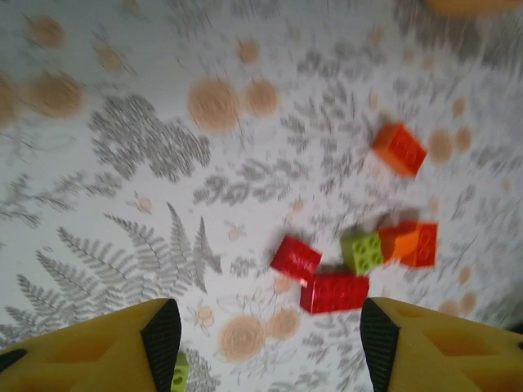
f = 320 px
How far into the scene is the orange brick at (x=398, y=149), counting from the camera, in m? 0.306
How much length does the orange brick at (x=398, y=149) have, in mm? 53
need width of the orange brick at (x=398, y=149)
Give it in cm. 3.6
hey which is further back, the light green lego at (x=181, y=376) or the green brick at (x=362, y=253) green brick
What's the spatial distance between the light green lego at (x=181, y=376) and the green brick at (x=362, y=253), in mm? 182
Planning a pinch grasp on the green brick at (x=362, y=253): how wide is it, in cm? 3.7
